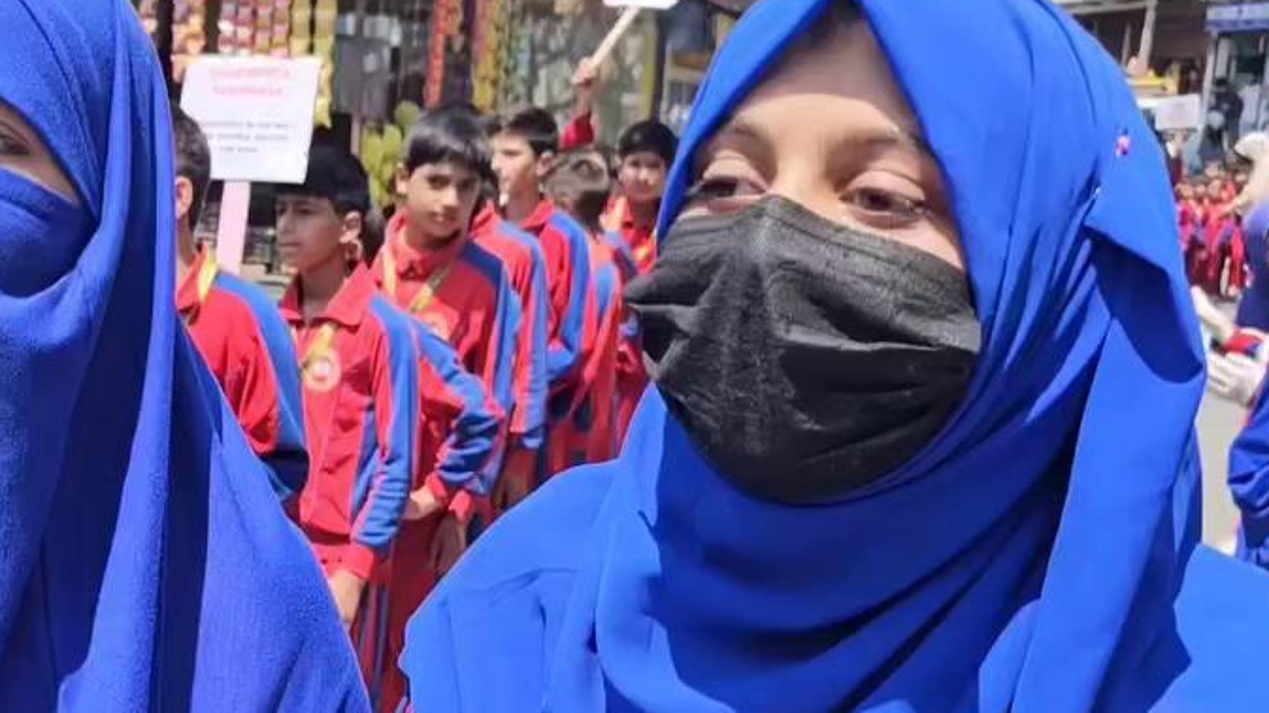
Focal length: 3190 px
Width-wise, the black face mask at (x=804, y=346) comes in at 0.5 feet.
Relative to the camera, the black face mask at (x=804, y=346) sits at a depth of 4.3 feet.
